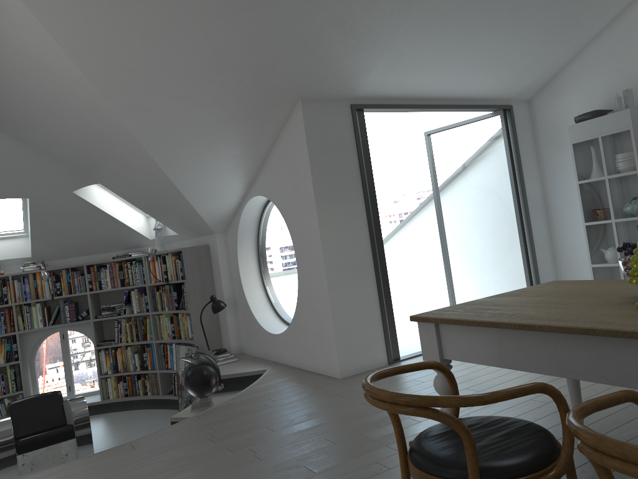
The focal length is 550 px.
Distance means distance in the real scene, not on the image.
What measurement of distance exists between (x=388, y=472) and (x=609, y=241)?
2465 centimetres

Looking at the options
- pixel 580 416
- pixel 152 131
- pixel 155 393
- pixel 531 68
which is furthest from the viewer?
pixel 155 393

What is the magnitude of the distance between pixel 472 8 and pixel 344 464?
11.9 feet

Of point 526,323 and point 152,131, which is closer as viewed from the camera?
point 526,323

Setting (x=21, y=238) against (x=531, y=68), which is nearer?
(x=531, y=68)

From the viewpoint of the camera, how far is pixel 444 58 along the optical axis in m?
5.04

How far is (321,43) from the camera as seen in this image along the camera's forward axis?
4.30 m

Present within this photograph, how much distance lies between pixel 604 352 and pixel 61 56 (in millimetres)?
3524

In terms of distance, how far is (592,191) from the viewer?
24.4m

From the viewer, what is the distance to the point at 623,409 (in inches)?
123

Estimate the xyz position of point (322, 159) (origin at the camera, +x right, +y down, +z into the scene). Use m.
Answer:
(0.03, -0.56, 4.89)

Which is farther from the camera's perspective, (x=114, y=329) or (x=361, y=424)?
(x=114, y=329)

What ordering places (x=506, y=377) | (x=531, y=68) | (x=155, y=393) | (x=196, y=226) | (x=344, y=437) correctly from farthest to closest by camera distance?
(x=155, y=393) > (x=196, y=226) > (x=531, y=68) > (x=506, y=377) > (x=344, y=437)

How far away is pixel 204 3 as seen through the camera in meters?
3.58

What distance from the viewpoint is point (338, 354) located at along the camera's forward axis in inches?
187

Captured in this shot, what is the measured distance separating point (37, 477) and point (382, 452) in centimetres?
214

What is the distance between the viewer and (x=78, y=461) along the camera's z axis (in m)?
3.58

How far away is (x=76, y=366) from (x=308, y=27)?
29.8 metres

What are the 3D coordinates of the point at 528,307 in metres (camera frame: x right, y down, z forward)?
(0.86, 0.34, 2.26)

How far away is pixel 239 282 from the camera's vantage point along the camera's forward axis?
6.51 m

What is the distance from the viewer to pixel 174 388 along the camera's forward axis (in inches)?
283

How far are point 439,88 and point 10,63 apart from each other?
3.73 m

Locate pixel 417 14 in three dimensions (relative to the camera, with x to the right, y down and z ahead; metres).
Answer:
(0.78, -1.65, 4.37)
